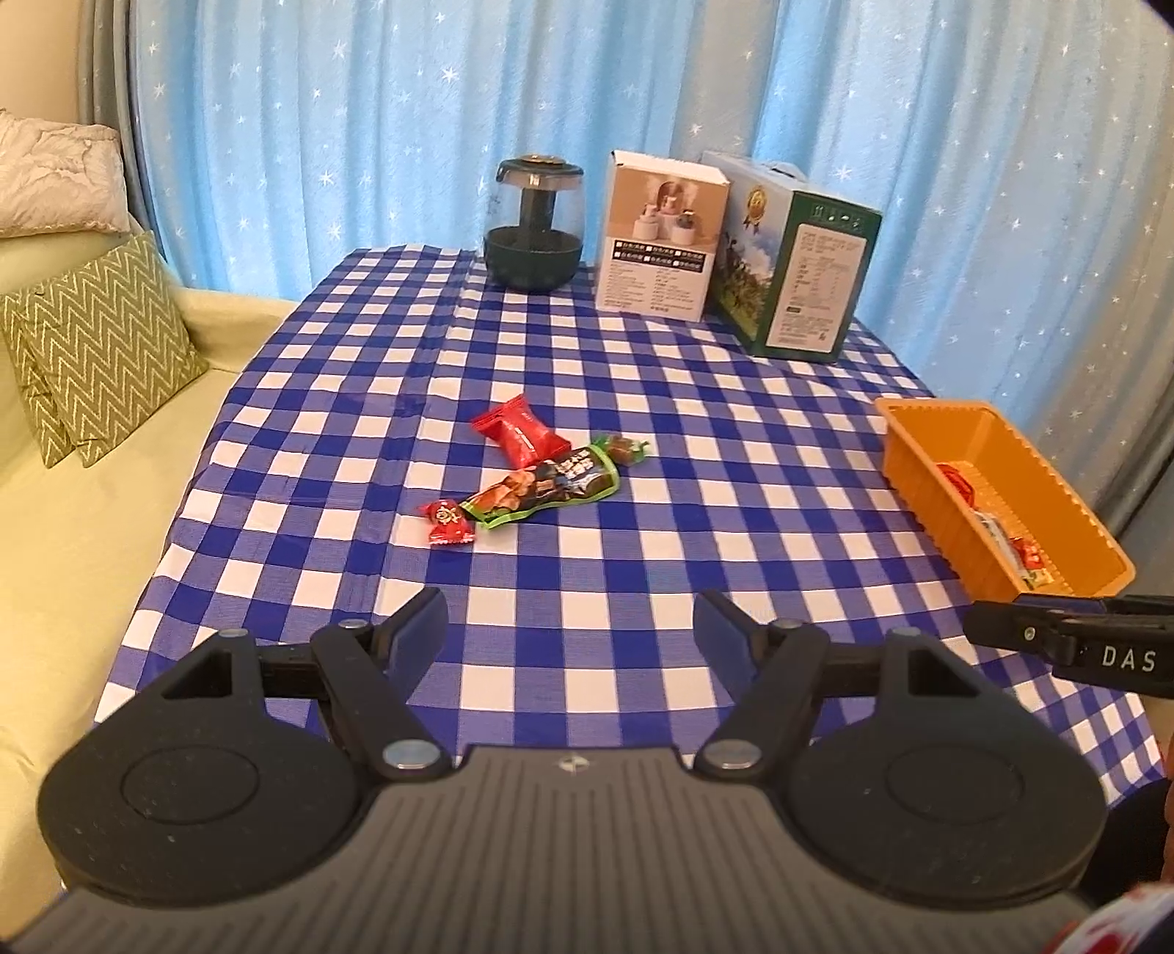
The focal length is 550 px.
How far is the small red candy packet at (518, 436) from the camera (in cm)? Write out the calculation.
Real size ~ 3.5 cm
Edges: (503, 451), (537, 419)
Size in the image = sqrt((537 - 503)**2 + (451 - 419)**2) = 47 px
Distance from the camera = focal length * real size / size in the image = 550 * 3.5 / 47 = 41.0 cm
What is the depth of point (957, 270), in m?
0.766
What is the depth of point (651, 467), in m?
0.433
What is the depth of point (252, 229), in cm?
100.2
